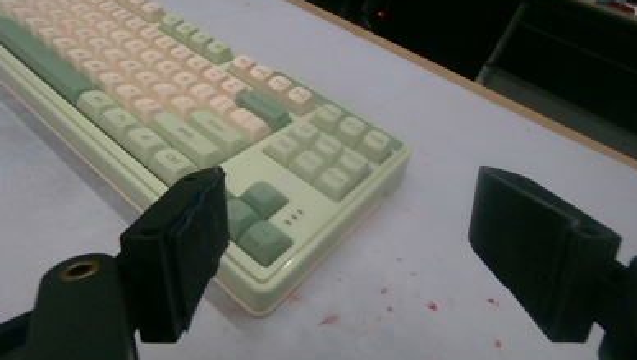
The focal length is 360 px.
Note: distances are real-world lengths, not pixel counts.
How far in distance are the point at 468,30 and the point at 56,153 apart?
1.724m

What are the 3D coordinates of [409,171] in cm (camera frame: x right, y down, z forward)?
(7.2, -0.6, 28.1)

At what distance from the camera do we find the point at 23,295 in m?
0.149

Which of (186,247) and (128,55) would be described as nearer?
(186,247)

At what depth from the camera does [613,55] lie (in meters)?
1.274

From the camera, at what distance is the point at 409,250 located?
0.219 m

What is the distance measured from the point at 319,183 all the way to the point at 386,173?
0.049 metres

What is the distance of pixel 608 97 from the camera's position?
1.344m

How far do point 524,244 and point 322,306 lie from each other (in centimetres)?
11.8

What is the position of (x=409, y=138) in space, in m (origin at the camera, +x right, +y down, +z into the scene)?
(0.081, -0.037, 0.318)

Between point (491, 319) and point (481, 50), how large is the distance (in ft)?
5.336

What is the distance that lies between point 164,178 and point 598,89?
1676 mm

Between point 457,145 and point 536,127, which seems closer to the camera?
point 457,145

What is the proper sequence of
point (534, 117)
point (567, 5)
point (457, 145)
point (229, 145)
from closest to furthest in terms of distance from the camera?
point (229, 145) → point (457, 145) → point (534, 117) → point (567, 5)

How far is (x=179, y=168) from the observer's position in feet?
0.606

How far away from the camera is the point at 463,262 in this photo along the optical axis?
22.3cm

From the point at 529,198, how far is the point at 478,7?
5.718 ft

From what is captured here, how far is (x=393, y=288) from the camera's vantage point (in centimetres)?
19.5

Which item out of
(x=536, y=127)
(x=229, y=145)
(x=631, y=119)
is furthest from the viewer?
(x=631, y=119)

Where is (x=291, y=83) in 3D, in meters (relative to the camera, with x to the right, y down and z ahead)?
(-0.020, -0.070, 0.258)

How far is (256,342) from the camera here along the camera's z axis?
0.516 feet

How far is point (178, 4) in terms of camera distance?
0.431m

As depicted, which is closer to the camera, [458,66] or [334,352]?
[334,352]
